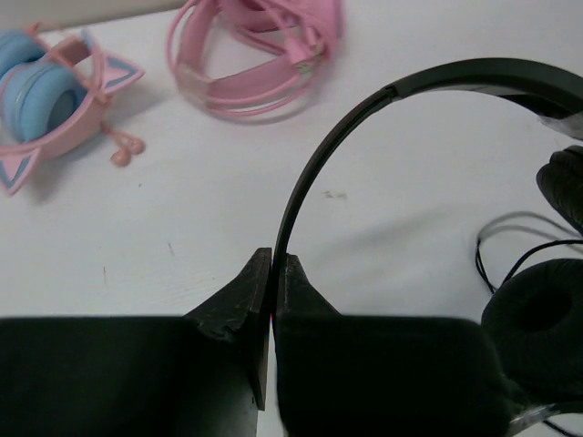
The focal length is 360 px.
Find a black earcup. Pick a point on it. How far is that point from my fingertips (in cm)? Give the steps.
Where the fingertips would meet: pixel (276, 261), depth ≈ 14.9 cm
Black earcup: pixel (533, 318), depth ≈ 17.1 cm
Ahead = object depth - fingertip depth = 17.1 - 14.9 = 2.2 cm
Right of the fingertips ≈ 12.3 cm
Down from the fingertips ≈ 3.0 cm
Distance = sqrt(ahead^2 + right^2 + down^2) = sqrt(2.2^2 + 12.3^2 + 3.0^2) = 12.9 cm
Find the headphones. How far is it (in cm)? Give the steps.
Location: (253, 91)
Opposite edges: (167, 58), (330, 58)
Size in the image = 330 - 167 = 163 px
Actual size ≈ 17.8 cm
Depth = focal length * actual size / size in the image = 360 * 17.8 / 163 = 39.3 cm
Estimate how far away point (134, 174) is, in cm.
37.4
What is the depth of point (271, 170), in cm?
38.6
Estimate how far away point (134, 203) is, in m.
0.362
